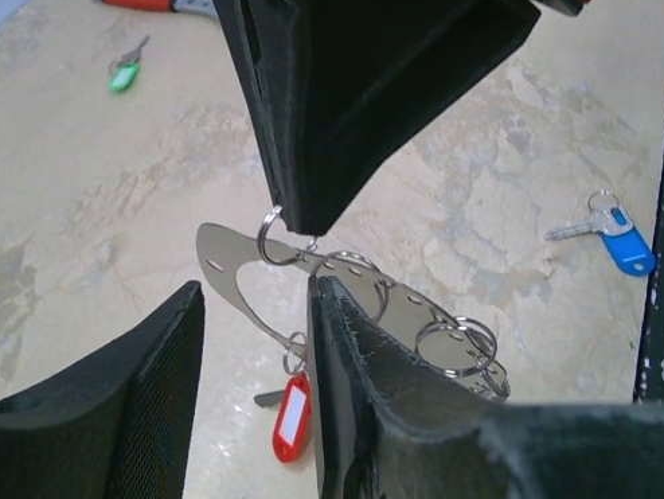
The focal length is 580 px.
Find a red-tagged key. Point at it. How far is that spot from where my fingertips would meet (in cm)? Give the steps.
Where the fingertips would meet: at (262, 287), depth ≈ 14.8 cm
Red-tagged key: at (291, 429), depth ≈ 31.5 cm
Ahead = object depth - fingertip depth = 31.5 - 14.8 = 16.7 cm
Right of the fingertips ≈ 0.6 cm
Down from the fingertips ≈ 10.6 cm
Total distance = √(ahead² + right² + down²) = √(16.7² + 0.6² + 10.6²) = 19.8 cm
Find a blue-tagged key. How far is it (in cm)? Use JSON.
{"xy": [606, 223], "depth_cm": 37.0}
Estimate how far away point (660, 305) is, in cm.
33.3
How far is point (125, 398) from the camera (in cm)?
7.7
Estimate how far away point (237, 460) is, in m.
0.327
